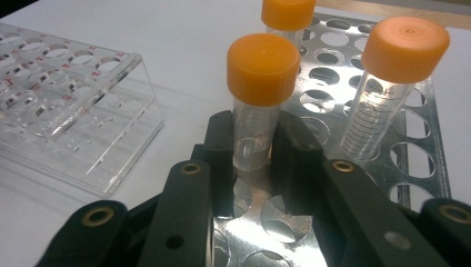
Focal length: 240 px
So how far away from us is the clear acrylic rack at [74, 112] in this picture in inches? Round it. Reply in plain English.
Close to 5 inches.

